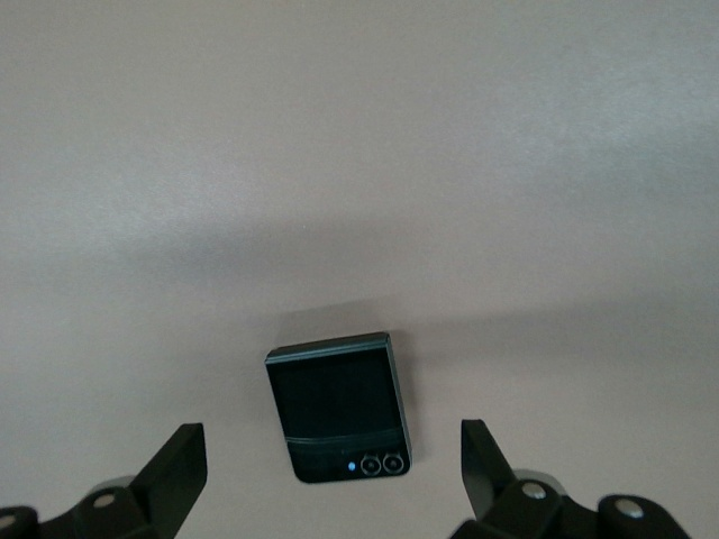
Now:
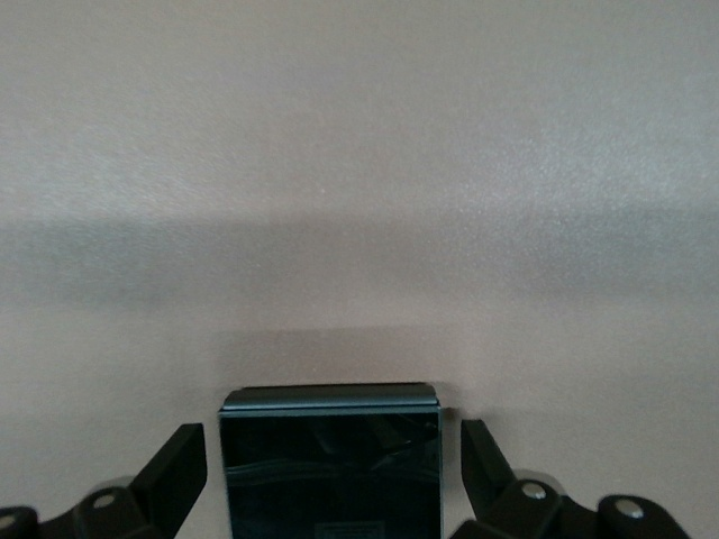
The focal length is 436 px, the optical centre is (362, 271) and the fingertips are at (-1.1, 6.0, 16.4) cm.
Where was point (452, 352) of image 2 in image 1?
[399, 311]
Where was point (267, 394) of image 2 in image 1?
[291, 349]
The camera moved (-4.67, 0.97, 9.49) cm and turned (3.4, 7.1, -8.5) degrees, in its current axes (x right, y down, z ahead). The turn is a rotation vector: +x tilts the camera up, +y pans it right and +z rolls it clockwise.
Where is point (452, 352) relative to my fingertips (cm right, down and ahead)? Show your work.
Match in image 1: (399, 311)
Lens distortion: small
With the camera's turn undone = (399, 311) rotated by (-3.4, -7.1, 8.5) degrees = (337, 338)
Shift in x = 337 − 452 = -115 px
Pixels from centre = 337 − 362 = -25 px
Depth = (focal length × move right − pixels from centre × move ahead) ÷ shift = (436 × (-4.67) − (-25) × 9.49) ÷ (-115) = (-2036.12 − (-237.25)) ÷ (-115) = -1798.87 ÷ (-115) = 15.6 cm
Right of the camera = (x − centre x) × depth ÷ focal length = (452 − 362) × 15.6 ÷ 436 = 3.2 cm
Down from the camera = (y − centre y) × depth ÷ focal length = (352 − 271) × 15.6 ÷ 436 = 2.9 cm
Offset = (right, down, depth) − fingertips = (3.2, 2.9, 15.6) − (-1.1, 6.0, 16.4) = (4.3, -3.1, -0.8) cm
Between the fingers? no
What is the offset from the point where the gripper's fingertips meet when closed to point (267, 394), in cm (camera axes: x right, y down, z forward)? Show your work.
Match in image 1: (291, 349)
Lens distortion: small
With the camera's turn undone = (291, 349) rotated by (-3.4, -7.1, 8.5) degrees = (220, 363)
Shift in x = 220 − 267 = -47 px
Pixels from centre = 220 − 362 = -142 px
Depth = (focal length × move right − pixels from centre × move ahead) ÷ shift = (436 × (-4.67) − (-142) × 9.49) ÷ (-47) = (-2036.12 − (-1347.58)) ÷ (-47) = -688.54 ÷ (-47) = 14.6 cm
Right of the camera = (x − centre x) × depth ÷ focal length = (267 − 362) × 14.6 ÷ 436 = -3.2 cm
Down from the camera = (y − centre y) × depth ÷ focal length = (394 − 271) × 14.6 ÷ 436 = 4.1 cm
Offset = (right, down, depth) − fingertips = (-3.2, 4.1, 14.6) − (-1.1, 6.0, 16.4) = (-2.1, -1.9, -1.8) cm
Between the fingers? no
